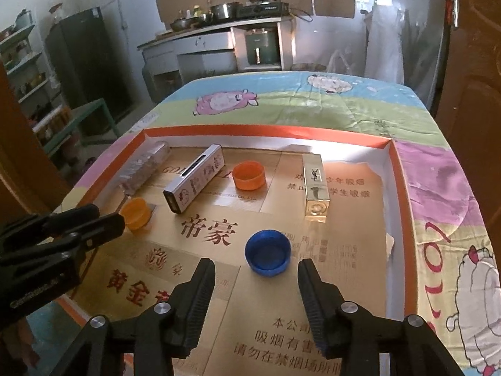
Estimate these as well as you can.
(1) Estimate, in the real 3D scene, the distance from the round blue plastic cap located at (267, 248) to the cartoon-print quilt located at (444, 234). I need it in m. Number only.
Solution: 0.156
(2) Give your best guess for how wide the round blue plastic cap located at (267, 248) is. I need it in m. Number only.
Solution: 0.029
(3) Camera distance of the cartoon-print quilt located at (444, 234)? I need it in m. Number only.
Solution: 0.146
